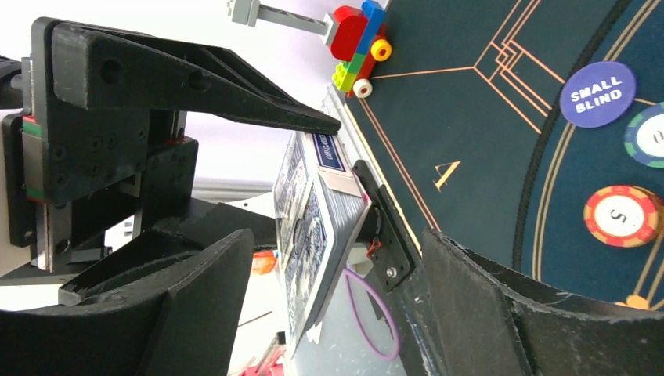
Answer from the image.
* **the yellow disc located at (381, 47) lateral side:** Right
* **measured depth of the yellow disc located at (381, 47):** 19 in
